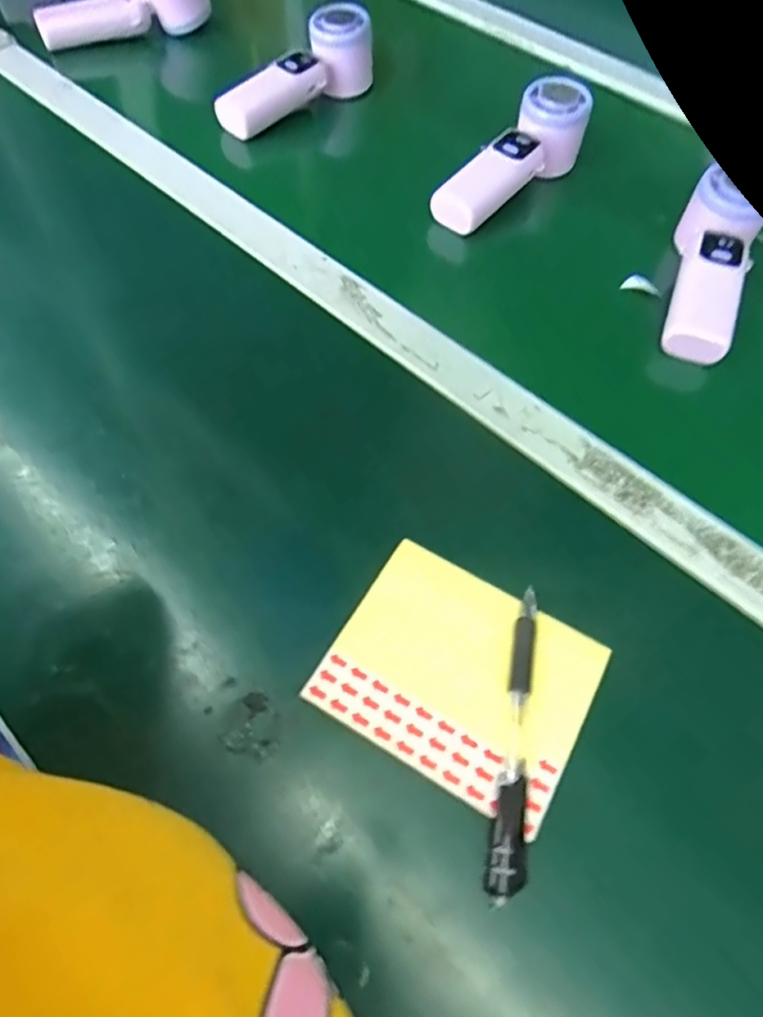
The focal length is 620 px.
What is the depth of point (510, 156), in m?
0.484
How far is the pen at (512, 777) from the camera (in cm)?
28.9
